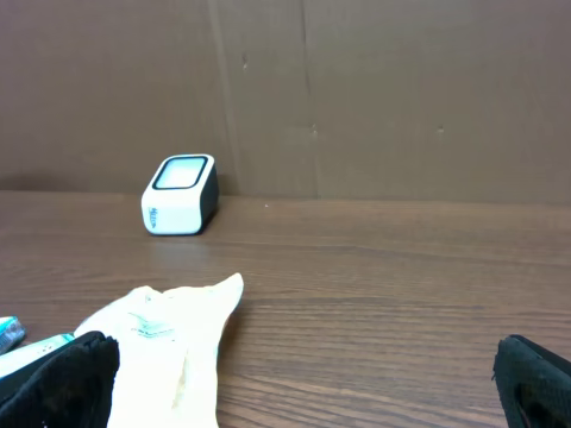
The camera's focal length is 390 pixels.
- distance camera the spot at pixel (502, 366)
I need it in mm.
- 89 mm.
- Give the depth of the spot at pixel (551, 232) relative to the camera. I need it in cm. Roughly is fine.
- 47 cm.
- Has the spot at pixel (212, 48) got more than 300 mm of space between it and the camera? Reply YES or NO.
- YES.
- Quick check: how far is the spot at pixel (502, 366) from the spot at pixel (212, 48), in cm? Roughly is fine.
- 62 cm.
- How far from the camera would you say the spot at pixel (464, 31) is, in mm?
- 484 mm.
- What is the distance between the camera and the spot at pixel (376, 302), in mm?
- 390 mm.
